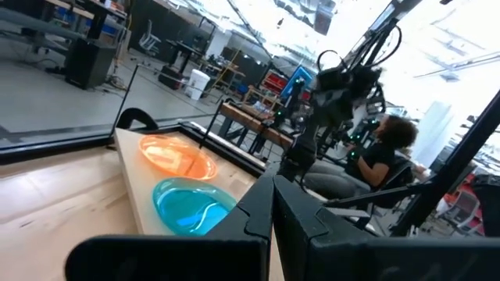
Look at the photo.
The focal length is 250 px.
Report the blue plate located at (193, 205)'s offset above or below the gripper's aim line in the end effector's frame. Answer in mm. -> 169 mm down
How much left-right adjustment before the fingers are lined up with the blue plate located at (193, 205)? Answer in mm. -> 101 mm to the left
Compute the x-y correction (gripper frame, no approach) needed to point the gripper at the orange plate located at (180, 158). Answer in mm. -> 158 mm to the left, 152 mm down
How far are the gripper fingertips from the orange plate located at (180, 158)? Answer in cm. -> 43.5 cm
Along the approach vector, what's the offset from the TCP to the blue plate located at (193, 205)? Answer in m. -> 0.235 m
